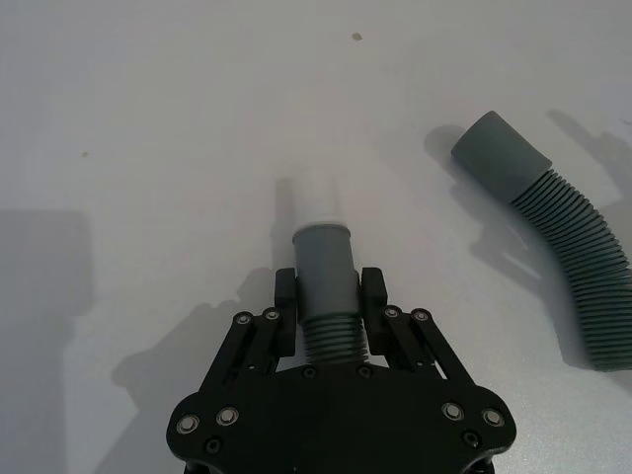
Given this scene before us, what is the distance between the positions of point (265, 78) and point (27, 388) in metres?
0.172

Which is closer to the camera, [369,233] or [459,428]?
[459,428]

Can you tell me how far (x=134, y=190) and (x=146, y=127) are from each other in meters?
0.032

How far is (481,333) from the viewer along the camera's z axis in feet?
0.626

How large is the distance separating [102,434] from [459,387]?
132mm

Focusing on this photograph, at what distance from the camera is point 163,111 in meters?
0.187

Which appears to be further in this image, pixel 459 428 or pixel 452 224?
pixel 452 224

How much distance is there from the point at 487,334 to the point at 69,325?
188mm

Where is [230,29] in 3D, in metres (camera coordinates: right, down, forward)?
(-0.045, -0.112, 0.206)

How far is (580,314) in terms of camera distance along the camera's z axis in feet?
0.654

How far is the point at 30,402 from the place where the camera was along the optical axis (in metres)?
0.145

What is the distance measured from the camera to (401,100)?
0.220 m

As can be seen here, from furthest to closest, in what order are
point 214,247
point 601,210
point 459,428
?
point 601,210, point 214,247, point 459,428

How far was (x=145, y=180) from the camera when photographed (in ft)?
0.580

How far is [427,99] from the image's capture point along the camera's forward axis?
224 mm

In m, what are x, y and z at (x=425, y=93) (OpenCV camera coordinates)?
(0.064, -0.084, 0.225)

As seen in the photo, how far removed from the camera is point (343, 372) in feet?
0.402

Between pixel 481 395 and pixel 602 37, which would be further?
pixel 602 37

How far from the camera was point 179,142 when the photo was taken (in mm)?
185

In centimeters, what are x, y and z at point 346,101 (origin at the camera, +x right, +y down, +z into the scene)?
(1.7, -7.4, 21.0)

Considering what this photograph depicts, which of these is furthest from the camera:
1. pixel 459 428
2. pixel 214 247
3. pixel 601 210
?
pixel 601 210

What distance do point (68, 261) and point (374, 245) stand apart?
13.6 centimetres
